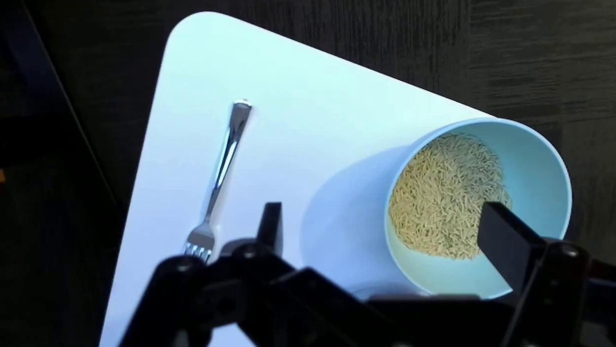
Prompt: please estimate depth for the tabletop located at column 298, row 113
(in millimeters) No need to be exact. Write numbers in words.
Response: Three hundred thirty-five millimetres

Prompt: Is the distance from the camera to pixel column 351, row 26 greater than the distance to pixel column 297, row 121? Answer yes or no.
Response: Yes

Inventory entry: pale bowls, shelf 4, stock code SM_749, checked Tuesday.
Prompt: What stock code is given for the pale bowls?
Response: SM_749

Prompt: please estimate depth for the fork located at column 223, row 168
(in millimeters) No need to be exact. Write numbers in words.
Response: Three hundred thirty-two millimetres

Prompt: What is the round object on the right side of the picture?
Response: A pale blue bowl

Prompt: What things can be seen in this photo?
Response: Fork, bowl, rice-like grains, white tabletop, black gripper, dark floor

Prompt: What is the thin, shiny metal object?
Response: It is a fork.

